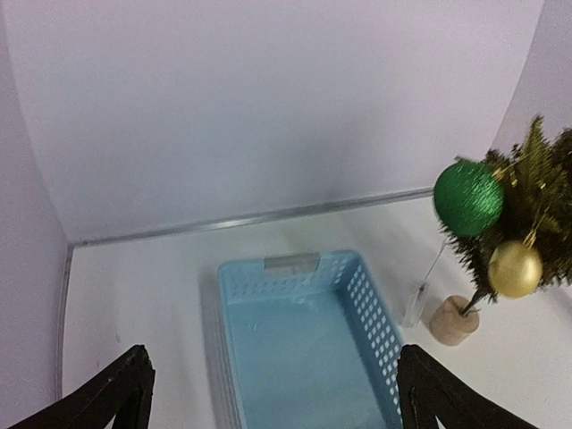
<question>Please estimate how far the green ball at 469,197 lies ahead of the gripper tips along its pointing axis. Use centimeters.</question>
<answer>16.9cm.</answer>
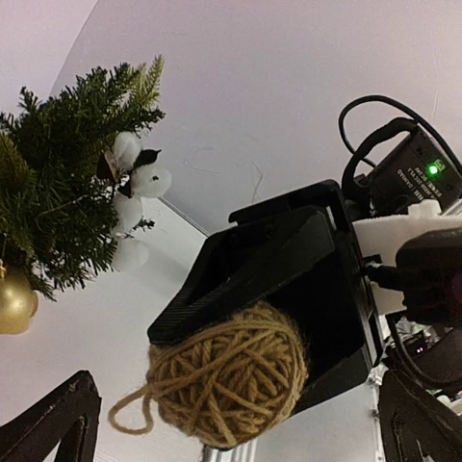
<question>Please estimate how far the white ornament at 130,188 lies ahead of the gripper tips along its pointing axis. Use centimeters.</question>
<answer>17.7cm.</answer>
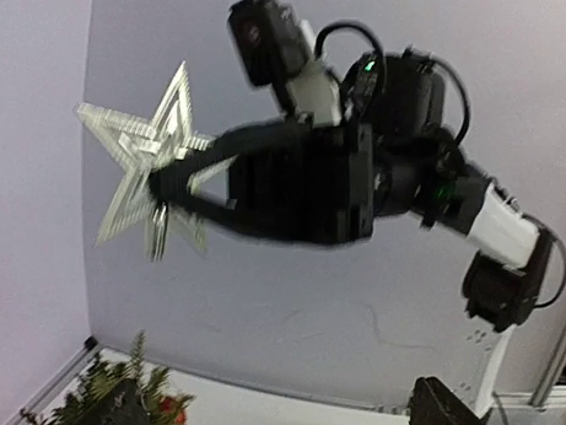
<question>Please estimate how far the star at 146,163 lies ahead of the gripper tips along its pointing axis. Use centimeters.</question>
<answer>12.8cm.</answer>
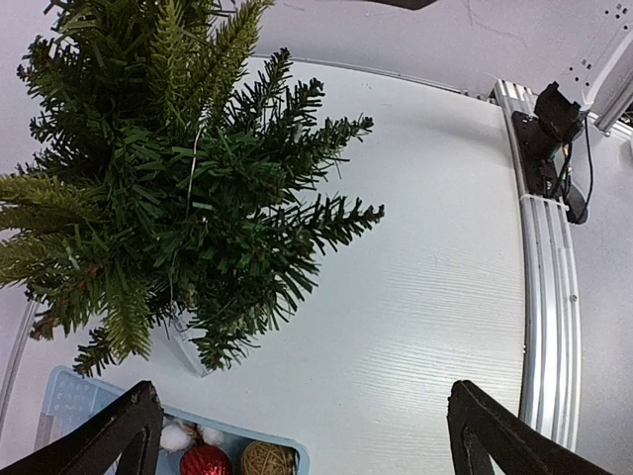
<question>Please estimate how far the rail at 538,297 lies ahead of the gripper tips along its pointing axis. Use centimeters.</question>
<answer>25.8cm.</answer>
